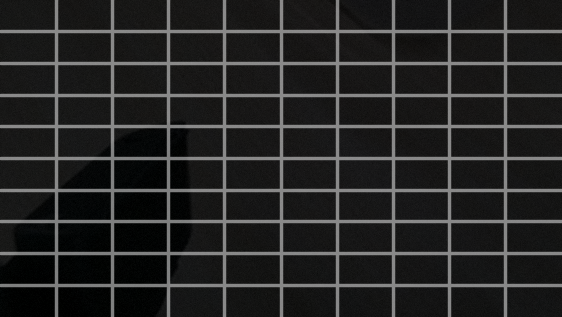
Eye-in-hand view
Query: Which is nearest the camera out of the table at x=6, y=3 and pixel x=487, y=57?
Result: That would be pixel x=487, y=57.
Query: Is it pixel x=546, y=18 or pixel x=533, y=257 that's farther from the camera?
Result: Pixel x=546, y=18 sits farther back.
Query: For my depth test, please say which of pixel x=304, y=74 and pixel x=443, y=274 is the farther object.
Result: Probably pixel x=304, y=74.
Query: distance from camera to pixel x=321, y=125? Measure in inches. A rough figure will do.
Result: The camera is 6 inches from pixel x=321, y=125.
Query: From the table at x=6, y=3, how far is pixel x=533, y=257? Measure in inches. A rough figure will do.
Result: Roughly 8 inches in a straight line.
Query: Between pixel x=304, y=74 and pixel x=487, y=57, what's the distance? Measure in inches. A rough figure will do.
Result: Around 2 inches.
